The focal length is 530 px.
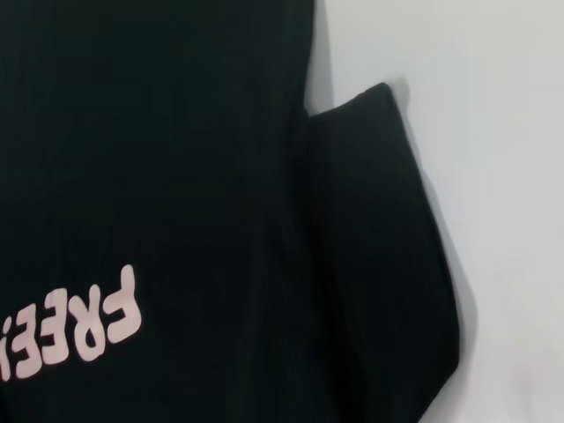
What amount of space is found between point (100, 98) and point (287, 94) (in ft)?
0.619

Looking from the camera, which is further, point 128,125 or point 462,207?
point 128,125

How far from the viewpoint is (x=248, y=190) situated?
0.307m

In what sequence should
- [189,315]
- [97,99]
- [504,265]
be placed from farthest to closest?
1. [97,99]
2. [189,315]
3. [504,265]

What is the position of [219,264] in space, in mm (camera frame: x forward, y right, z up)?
(312, -39, -31)

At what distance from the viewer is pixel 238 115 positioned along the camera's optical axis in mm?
323

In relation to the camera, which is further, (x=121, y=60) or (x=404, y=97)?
(x=121, y=60)

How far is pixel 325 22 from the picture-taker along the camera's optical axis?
30.2 cm

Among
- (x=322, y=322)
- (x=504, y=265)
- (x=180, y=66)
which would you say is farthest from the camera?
(x=180, y=66)

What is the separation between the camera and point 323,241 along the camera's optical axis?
27.0 centimetres

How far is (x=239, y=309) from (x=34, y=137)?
0.283 meters

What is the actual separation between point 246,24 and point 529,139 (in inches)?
7.42

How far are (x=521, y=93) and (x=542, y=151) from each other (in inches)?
1.08

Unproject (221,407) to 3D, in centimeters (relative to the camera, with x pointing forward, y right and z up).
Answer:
(29.4, -3.6, -10.7)

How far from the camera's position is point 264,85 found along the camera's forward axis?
0.313 metres

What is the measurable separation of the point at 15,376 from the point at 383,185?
0.340 m

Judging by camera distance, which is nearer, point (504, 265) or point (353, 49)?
point (504, 265)

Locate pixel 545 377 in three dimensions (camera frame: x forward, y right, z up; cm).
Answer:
(20.5, 9.8, -6.3)

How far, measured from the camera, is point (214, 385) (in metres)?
0.300

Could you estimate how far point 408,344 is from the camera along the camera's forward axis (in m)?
0.236

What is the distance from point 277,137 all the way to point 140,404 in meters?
0.186

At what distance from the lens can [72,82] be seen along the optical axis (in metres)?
0.446

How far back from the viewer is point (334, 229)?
26.8cm
